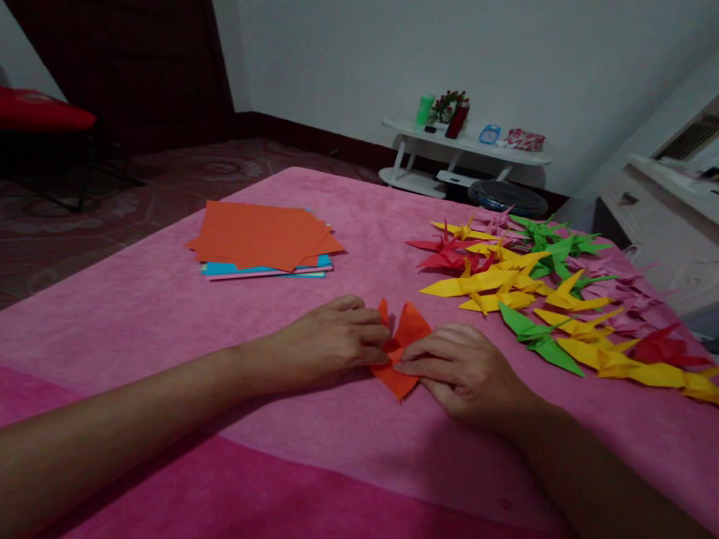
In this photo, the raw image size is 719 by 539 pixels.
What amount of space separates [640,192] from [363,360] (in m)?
1.177

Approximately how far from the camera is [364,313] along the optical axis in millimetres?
249

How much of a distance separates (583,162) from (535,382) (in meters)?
2.032

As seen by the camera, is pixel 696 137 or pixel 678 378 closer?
pixel 678 378

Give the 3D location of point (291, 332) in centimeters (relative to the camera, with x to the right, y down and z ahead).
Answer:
(-5.5, 7.0, 22.8)

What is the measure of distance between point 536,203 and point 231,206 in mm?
1109

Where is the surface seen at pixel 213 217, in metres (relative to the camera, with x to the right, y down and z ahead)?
(-0.218, -0.103, 0.437)

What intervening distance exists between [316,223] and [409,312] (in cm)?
27.5

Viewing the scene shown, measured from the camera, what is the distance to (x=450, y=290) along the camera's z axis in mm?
370

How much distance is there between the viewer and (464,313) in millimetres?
344

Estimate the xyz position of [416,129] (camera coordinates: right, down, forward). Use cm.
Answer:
(32.5, -104.2, 153.7)

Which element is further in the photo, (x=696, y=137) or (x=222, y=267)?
(x=696, y=137)

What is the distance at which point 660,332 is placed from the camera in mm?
312

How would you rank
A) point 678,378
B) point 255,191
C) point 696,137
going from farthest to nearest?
point 696,137
point 255,191
point 678,378

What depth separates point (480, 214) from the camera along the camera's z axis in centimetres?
59.2

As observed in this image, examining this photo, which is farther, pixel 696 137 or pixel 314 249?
pixel 696 137

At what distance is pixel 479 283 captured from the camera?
1.191 feet

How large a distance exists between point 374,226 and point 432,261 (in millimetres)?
154

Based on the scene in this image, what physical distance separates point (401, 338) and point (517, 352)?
14.8 centimetres

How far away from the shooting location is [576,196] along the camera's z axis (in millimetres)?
1691

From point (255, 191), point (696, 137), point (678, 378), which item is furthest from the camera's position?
point (696, 137)

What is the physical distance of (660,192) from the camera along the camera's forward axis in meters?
0.713

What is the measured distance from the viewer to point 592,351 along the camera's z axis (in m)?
0.298
